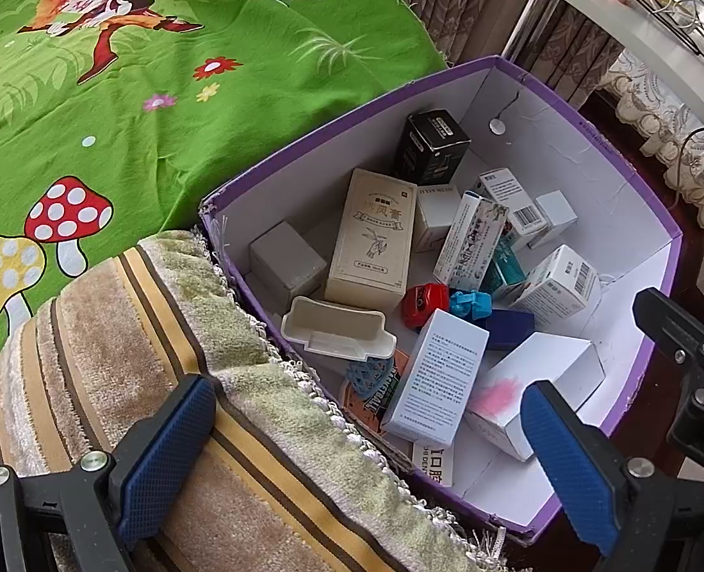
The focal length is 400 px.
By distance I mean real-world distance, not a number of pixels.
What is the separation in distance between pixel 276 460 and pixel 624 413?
19.6 centimetres

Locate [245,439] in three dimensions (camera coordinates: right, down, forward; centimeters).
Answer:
(-3.0, 4.3, 10.1)

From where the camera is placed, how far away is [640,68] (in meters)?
1.034

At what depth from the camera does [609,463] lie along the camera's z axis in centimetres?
6.5

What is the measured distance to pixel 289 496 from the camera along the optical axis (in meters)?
0.094

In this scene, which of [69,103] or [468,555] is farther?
[69,103]

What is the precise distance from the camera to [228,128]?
0.207 meters

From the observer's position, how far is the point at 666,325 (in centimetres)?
11.7

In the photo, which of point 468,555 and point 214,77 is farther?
point 214,77

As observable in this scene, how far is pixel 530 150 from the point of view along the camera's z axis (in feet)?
1.141

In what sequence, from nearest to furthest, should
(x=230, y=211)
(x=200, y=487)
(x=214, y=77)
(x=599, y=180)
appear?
(x=200, y=487), (x=230, y=211), (x=214, y=77), (x=599, y=180)

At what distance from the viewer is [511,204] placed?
323mm

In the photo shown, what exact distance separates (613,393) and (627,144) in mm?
1540

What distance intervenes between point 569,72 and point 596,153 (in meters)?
1.177

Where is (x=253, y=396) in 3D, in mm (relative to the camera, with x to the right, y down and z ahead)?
(-30, 34, 114)

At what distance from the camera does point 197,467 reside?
9.1 centimetres

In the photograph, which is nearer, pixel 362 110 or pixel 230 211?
pixel 230 211

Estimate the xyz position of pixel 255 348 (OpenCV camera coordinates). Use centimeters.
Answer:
(-3.4, 2.2, 13.7)

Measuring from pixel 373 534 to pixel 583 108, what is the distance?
1.760m

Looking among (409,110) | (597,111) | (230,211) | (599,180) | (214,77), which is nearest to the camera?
(230,211)

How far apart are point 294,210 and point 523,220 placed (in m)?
0.194

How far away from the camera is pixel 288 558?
82mm

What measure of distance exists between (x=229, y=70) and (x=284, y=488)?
262 mm
